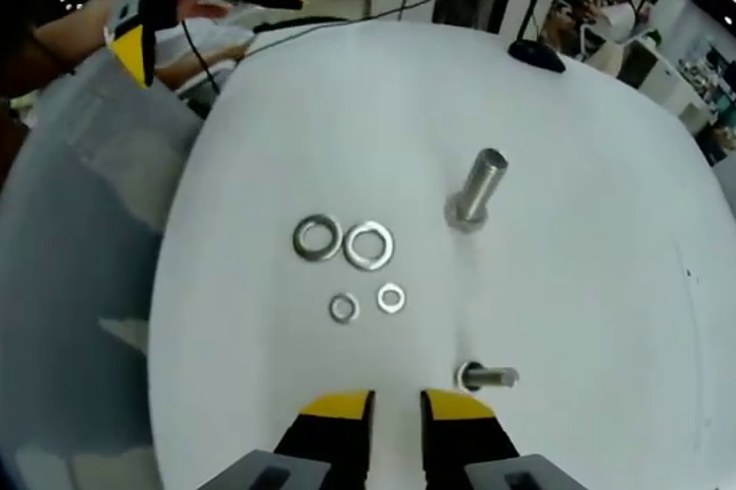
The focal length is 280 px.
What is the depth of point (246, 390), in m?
0.153
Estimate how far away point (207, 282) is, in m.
0.176
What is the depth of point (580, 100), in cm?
30.2
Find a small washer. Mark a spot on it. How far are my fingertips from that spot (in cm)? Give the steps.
Where the fingertips would meet: pixel (397, 395), depth ≈ 12.5 cm
Small washer: pixel (365, 263), depth ≈ 18.7 cm
Forward = object depth − fingertip depth = 18.7 − 12.5 = 6.2 cm
Right of the fingertips ≈ -1.9 cm
Down from the fingertips ≈ -6.3 cm
Distance = √(forward² + right² + down²) = √(6.2² + (-1.9)² + (-6.3)²) = 9.0 cm
